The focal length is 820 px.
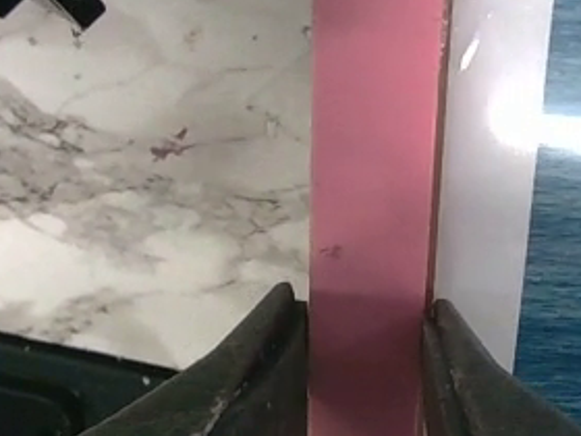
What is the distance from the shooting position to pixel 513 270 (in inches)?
6.94

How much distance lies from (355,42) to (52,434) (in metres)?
0.212

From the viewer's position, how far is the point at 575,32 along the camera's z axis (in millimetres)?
155

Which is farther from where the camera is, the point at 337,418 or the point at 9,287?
the point at 9,287

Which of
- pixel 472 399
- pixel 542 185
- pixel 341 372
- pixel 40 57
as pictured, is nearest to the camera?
pixel 472 399

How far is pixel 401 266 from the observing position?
13.7 centimetres

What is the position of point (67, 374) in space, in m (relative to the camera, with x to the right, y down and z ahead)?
(-0.075, 0.054, 0.290)

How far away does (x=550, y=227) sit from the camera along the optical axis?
0.169m

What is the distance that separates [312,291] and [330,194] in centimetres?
1.7

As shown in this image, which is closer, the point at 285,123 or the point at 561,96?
the point at 561,96

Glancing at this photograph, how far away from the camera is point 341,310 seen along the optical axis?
14.2 centimetres

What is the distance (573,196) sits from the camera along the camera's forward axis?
16.5cm

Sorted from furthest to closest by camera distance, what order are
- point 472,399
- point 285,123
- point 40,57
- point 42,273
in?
point 42,273
point 40,57
point 285,123
point 472,399

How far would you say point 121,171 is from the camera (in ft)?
0.837

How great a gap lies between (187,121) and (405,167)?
0.396ft

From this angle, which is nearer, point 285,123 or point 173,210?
point 285,123

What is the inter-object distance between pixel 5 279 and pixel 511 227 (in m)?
0.182

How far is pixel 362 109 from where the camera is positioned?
13.1 centimetres

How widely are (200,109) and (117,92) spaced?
2.6cm

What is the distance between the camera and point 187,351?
27.0cm

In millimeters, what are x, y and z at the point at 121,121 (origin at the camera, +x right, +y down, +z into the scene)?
(-49, -29, 249)

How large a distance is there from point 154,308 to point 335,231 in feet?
0.469

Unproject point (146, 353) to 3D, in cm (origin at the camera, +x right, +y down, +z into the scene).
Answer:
(-4.7, 4.5, 27.6)
